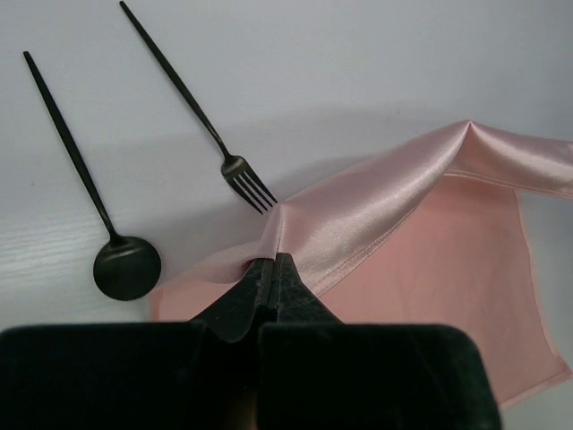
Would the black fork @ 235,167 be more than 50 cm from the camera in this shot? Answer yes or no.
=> No
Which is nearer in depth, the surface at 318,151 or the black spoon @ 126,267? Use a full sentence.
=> In this photo, of the surface at 318,151 and the black spoon @ 126,267, the one closer to the camera is the black spoon @ 126,267.
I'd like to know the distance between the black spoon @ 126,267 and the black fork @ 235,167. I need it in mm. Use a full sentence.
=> Measured point to point, the black spoon @ 126,267 and the black fork @ 235,167 are 126 mm apart.
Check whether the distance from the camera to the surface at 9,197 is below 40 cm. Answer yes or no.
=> Yes
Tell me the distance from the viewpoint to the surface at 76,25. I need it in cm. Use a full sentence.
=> The surface at 76,25 appears at a camera distance of 27.9 cm.
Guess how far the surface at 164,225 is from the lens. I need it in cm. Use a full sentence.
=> The depth of the surface at 164,225 is 29.9 cm.
